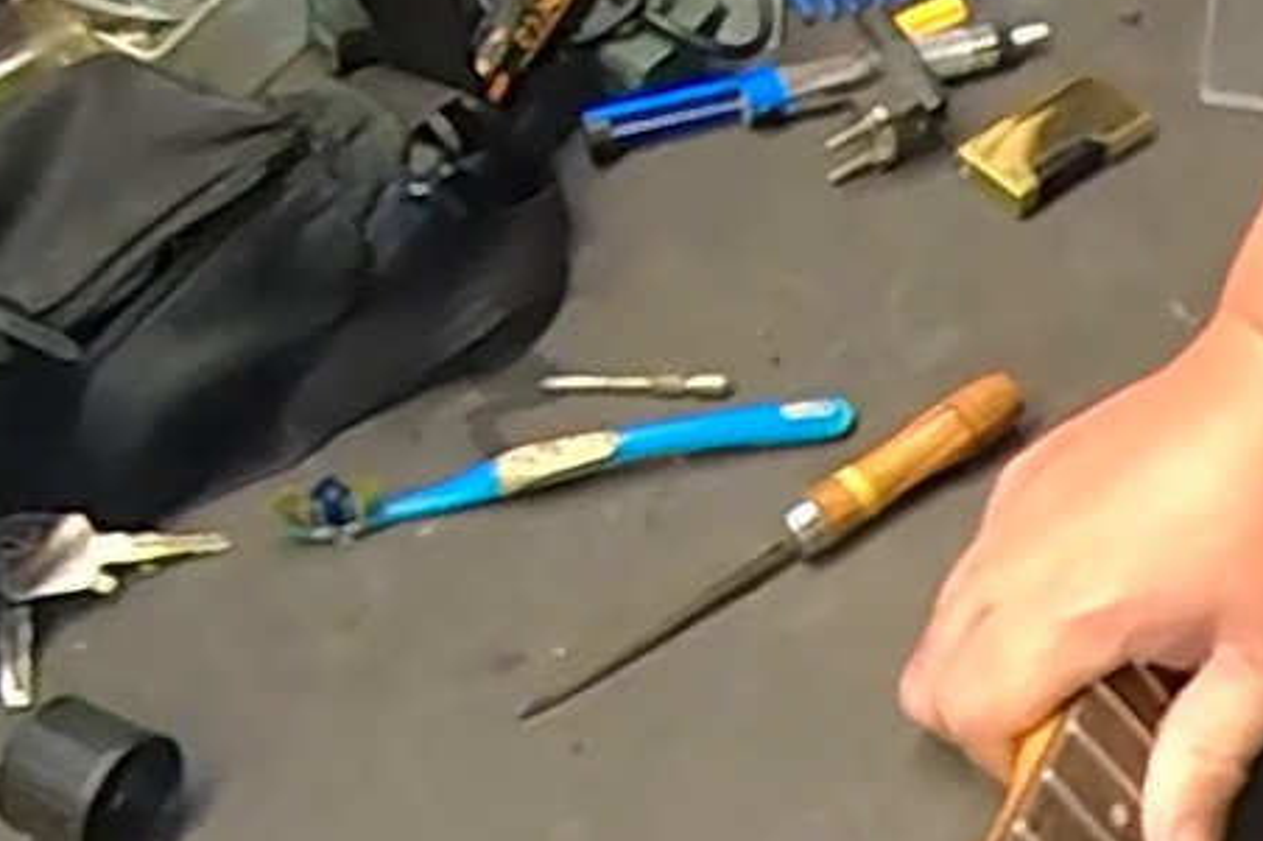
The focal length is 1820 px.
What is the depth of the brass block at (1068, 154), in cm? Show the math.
Opposite edges: (983, 185), (1128, 96)
True size across the line of sight ~ 6.4 cm
Size in pixels = sqrt((1128 - 983)**2 + (185 - 96)**2) = 170 px
Depth = focal length * true size / size in pixels = 1820 * 6.4 / 170 = 68.5 cm
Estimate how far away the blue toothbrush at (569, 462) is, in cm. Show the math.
Opposite edges: (284, 517), (857, 412)
True size across the line of sight ~ 19.0 cm
Size in pixels = sqrt((857 - 284)**2 + (517 - 412)**2) = 583 px
Depth = focal length * true size / size in pixels = 1820 * 19.0 / 583 = 59.3 cm
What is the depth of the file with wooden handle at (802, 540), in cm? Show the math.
Opposite edges: (522, 718), (1018, 387)
True size across the line of sight ~ 18.7 cm
Size in pixels = sqrt((1018 - 522)**2 + (718 - 387)**2) = 596 px
Depth = focal length * true size / size in pixels = 1820 * 18.7 / 596 = 57.1 cm
